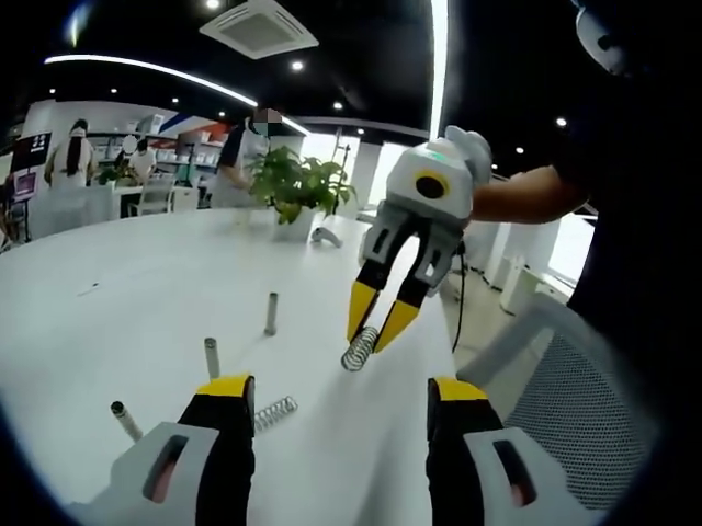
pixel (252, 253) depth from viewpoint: 573 millimetres
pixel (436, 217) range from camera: 186 millimetres
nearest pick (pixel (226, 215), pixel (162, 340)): Pixel (162, 340)
